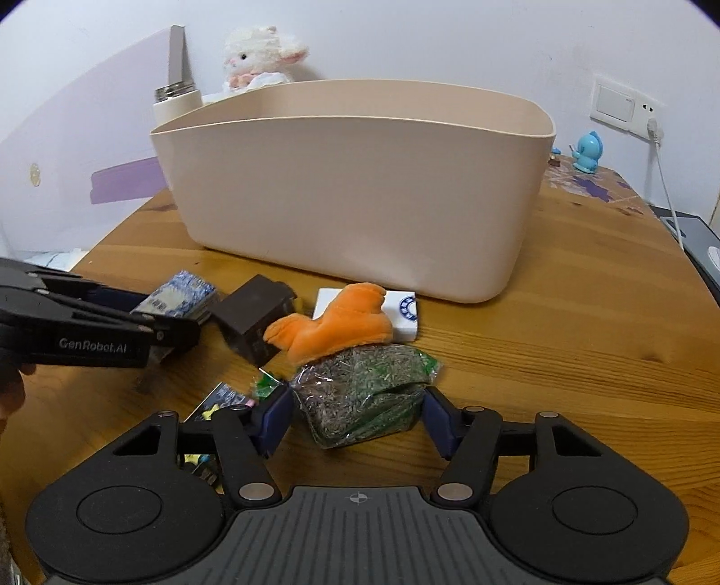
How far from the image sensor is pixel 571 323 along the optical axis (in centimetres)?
19.8

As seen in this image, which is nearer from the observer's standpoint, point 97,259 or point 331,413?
point 331,413

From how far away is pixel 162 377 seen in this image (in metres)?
0.182

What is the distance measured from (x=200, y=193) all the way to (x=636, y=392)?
329mm

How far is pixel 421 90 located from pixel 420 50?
266 millimetres

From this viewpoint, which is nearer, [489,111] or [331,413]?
[331,413]

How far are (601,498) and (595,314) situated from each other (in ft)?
0.670

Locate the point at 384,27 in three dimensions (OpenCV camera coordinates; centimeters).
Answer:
(4.4, -48.4, 40.6)

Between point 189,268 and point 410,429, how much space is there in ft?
0.736

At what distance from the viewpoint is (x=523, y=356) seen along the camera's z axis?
0.599 ft

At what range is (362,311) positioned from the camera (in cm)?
16.3

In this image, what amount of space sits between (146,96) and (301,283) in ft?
2.112

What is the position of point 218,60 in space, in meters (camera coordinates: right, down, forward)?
(-0.280, -0.515, 0.487)

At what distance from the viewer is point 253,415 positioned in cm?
10.2

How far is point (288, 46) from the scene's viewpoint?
0.393 meters

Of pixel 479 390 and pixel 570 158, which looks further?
pixel 570 158

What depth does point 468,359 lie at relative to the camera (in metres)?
0.184

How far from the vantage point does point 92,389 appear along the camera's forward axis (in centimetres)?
17.5

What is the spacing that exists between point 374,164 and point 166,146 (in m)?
0.161

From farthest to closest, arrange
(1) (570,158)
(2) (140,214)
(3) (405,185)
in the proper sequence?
1. (1) (570,158)
2. (2) (140,214)
3. (3) (405,185)

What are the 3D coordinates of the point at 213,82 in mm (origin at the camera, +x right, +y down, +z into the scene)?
(-297, -485, 526)

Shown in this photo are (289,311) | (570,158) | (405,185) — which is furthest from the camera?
(570,158)

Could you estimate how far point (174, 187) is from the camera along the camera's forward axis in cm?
22.7
